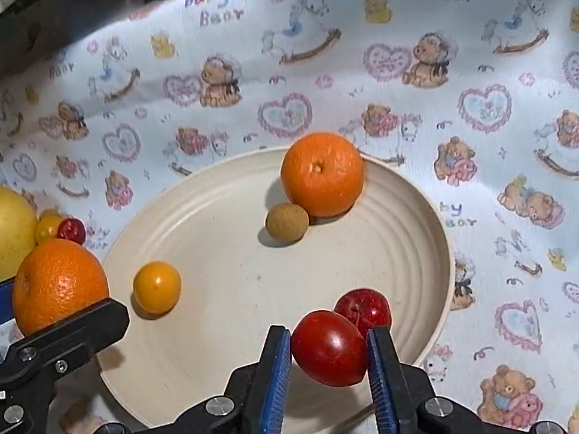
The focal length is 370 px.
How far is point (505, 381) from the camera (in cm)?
14.3
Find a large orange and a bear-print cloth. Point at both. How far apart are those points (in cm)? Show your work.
Large orange: at (323, 171), depth: about 20.3 cm
Bear-print cloth: at (552, 112), depth: about 19.4 cm
Gap in the image plane: about 15.4 cm
Depth gap = 20.3 - 19.4 = 0.9 cm
Straight-line distance = sqrt(gap in the image plane^2 + depth gap^2) = sqrt(15.4^2 + 0.9^2) = 15.4 cm
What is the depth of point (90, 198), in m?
0.273
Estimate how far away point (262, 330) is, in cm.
17.6
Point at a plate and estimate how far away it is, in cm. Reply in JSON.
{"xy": [243, 285], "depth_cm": 19.5}
